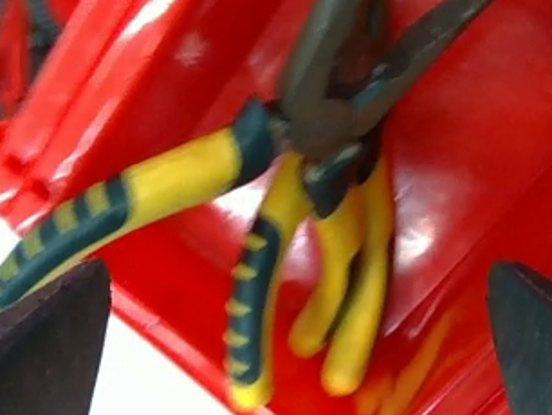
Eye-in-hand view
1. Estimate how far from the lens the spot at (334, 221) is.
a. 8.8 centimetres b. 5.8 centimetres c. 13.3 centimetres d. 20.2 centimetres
d. 20.2 centimetres
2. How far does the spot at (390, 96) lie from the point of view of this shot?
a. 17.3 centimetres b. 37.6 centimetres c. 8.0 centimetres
a. 17.3 centimetres
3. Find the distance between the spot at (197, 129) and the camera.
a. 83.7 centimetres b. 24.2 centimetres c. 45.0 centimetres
b. 24.2 centimetres
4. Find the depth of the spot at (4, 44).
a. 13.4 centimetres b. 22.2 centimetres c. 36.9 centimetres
b. 22.2 centimetres
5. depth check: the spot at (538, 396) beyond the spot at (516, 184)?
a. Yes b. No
b. No
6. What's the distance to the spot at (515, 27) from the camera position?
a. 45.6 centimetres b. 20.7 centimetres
b. 20.7 centimetres
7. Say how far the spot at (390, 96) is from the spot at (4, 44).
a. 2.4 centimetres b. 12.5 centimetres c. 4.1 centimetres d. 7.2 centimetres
b. 12.5 centimetres
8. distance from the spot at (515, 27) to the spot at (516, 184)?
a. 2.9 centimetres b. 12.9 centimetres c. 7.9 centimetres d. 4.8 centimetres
d. 4.8 centimetres
